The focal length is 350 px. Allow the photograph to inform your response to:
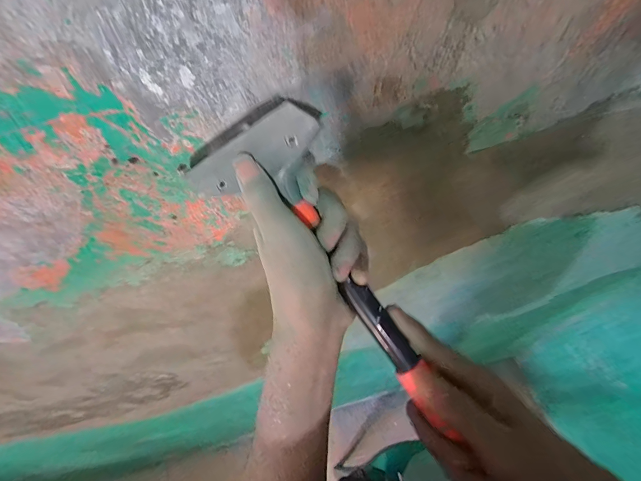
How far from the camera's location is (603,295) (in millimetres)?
1221

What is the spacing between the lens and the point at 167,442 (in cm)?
157.4

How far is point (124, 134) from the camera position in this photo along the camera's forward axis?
0.750 ft

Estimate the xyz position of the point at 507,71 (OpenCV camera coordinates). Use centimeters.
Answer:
(14.6, -13.2, 27.5)

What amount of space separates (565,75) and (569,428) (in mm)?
1803

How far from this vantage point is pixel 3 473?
1117 millimetres

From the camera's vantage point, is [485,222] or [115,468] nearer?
[485,222]

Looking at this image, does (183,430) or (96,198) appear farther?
(183,430)

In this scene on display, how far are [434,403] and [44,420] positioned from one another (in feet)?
2.550

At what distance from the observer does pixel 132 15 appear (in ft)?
0.577

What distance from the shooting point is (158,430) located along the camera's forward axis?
154.5 cm

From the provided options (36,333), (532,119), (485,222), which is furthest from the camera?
(485,222)

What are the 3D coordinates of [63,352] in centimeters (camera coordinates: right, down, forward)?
(-32.7, 14.3, 44.8)

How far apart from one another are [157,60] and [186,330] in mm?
391

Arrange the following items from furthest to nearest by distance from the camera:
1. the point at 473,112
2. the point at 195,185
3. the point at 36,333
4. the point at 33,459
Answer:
the point at 33,459
the point at 36,333
the point at 473,112
the point at 195,185

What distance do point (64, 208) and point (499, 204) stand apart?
47.8cm

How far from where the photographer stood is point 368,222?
402 mm

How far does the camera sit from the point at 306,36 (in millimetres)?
208

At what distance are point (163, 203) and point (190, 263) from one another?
0.098 meters

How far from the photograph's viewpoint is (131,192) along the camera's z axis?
272 mm

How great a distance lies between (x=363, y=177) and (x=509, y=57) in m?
0.146

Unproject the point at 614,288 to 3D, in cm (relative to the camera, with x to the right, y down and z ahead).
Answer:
(97.9, 16.0, 117.5)

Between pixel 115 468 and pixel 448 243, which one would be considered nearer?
pixel 448 243
